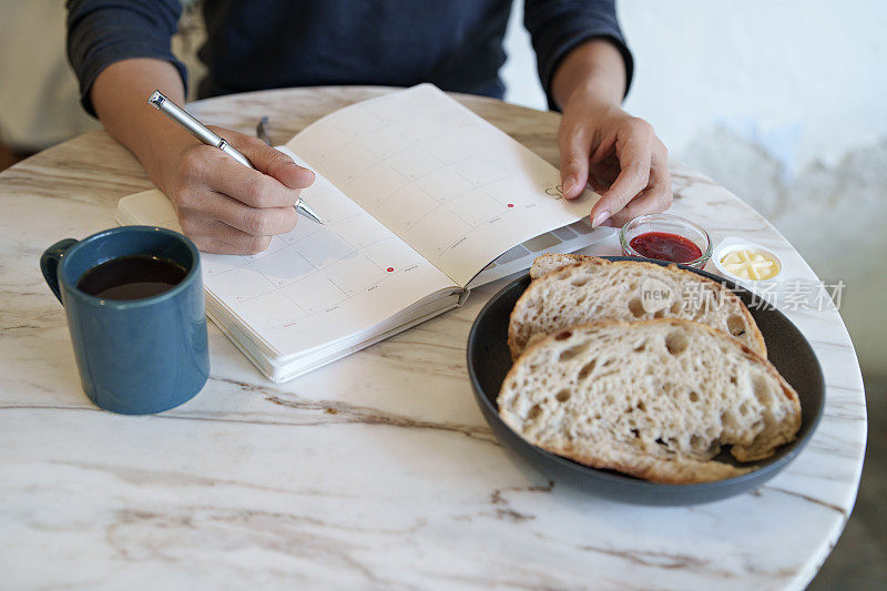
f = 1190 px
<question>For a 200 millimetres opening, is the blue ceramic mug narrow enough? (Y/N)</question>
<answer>Y</answer>
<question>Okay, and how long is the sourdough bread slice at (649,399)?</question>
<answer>approximately 149 millimetres</answer>
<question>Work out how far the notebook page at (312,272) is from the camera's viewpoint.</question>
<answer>approximately 698 millimetres</answer>
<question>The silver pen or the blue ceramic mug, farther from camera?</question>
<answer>the silver pen</answer>
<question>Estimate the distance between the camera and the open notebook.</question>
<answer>approximately 733 millimetres</answer>
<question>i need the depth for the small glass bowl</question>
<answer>approximately 757 millimetres</answer>
